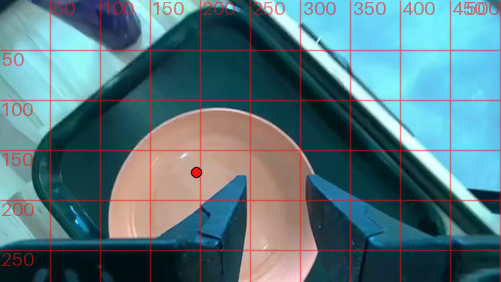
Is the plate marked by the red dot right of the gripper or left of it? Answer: The answer is left.
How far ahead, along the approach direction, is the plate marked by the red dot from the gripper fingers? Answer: It's 8in.
